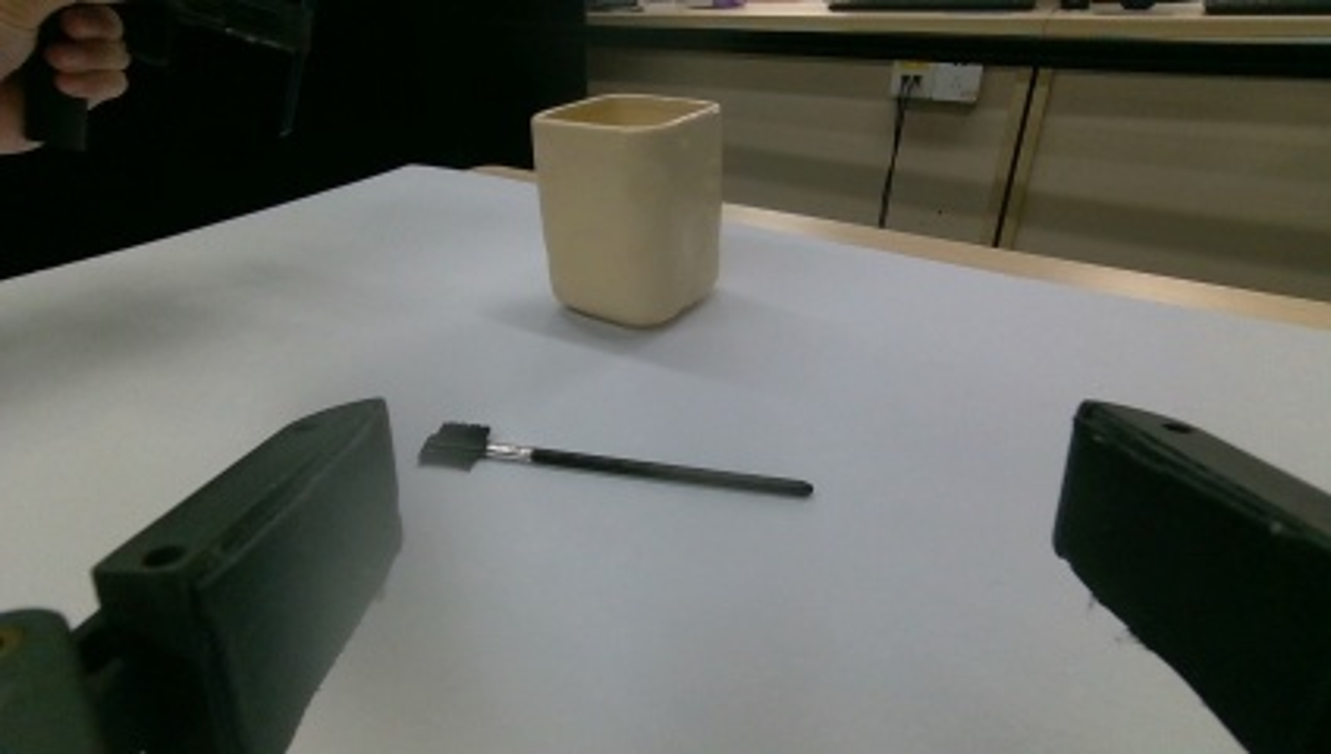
If pixel rows were numbered from the bottom of the photo upward, which of the cup at pixel (629, 205) or the flat brush at pixel (610, 463) would sit on a higher-numbered row?
the cup
Suppose a haze effect is added that grows stronger toward the bottom of the picture; which of the flat brush at pixel (610, 463) or the cup at pixel (629, 205) looks hazier?
the flat brush
